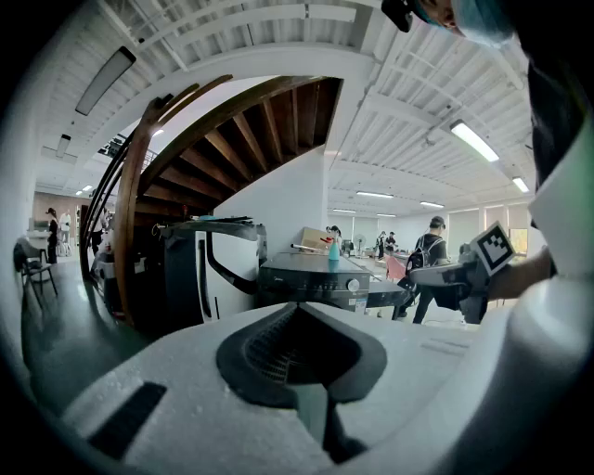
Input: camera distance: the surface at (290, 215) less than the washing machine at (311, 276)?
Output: nope
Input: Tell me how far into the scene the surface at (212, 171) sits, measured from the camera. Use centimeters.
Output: 135.5 cm
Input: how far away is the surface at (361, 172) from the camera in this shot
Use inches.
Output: 117.6 in
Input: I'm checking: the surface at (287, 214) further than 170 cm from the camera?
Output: yep
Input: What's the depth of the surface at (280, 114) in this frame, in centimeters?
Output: 119.2 cm
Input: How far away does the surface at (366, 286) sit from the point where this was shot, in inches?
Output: 27.3 in
